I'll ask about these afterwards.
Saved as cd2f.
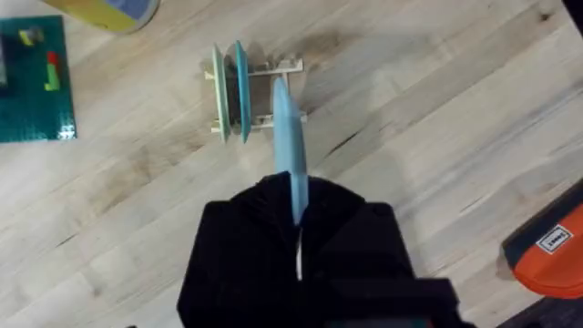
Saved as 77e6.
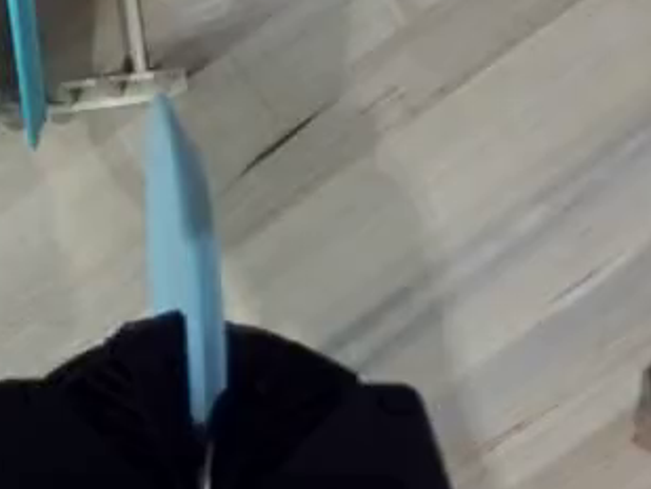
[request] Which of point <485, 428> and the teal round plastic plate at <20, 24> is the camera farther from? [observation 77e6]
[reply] point <485, 428>
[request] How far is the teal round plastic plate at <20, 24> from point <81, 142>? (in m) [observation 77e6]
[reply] 0.129
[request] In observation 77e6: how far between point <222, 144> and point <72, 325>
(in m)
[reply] 0.135
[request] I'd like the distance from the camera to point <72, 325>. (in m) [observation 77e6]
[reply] 0.427
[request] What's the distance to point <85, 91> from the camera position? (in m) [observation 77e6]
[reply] 0.395
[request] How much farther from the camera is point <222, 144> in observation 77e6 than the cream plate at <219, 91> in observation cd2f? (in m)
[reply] 0.100
